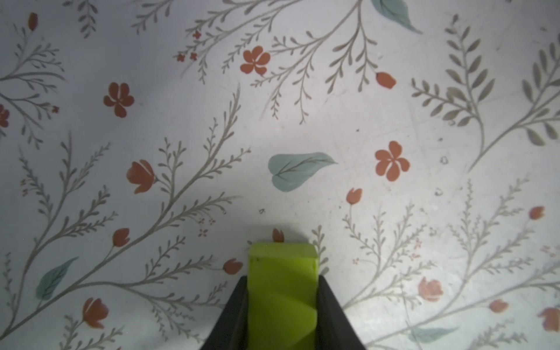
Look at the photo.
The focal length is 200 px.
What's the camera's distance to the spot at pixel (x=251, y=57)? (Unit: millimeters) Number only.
98
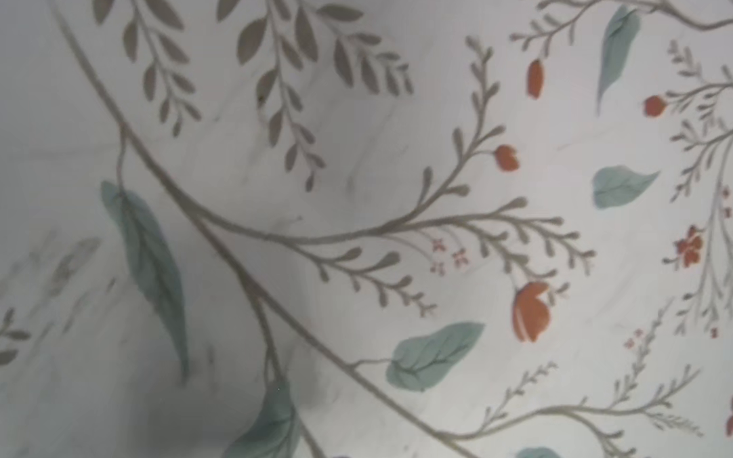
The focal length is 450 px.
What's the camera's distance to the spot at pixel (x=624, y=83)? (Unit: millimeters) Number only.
154
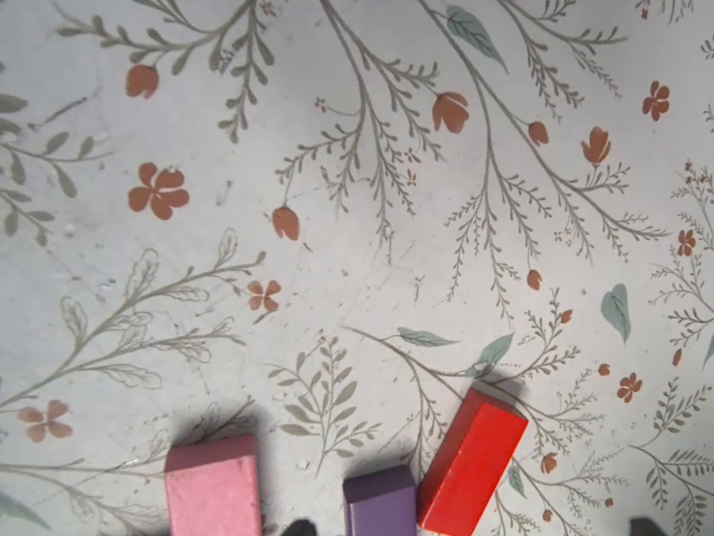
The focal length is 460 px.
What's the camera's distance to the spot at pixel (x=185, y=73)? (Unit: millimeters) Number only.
163
